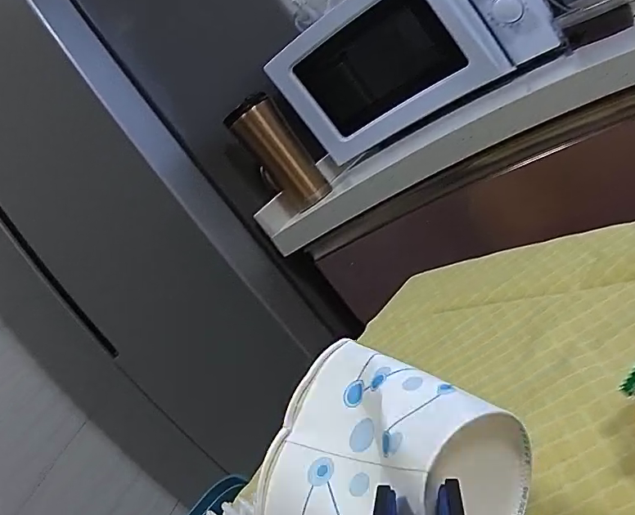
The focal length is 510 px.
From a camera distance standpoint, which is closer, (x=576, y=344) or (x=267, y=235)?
(x=576, y=344)

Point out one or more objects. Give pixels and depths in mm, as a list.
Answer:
- paper cup (376, 458): 133 mm

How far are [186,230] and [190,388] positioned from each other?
15.49 inches

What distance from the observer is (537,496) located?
17.9 cm

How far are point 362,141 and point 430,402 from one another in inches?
30.85

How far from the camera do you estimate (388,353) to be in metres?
0.385

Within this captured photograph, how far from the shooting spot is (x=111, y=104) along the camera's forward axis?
70.2 cm

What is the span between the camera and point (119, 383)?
112.6 cm

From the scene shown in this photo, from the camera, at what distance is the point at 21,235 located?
98.7 cm

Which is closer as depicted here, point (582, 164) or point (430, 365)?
point (430, 365)

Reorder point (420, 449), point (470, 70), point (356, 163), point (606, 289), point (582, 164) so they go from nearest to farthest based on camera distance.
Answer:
point (420, 449) < point (606, 289) < point (582, 164) < point (470, 70) < point (356, 163)

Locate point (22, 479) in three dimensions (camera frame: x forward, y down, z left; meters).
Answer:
(1.146, 0.548, 0.868)

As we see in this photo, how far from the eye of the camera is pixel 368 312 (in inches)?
31.91

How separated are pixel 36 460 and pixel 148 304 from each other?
2.456 ft

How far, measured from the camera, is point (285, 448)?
157mm

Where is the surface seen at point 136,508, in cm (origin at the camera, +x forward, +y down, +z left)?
(132.9, 72.0, 58.7)

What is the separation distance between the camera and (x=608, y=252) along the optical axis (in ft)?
0.947

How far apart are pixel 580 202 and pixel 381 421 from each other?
0.528m
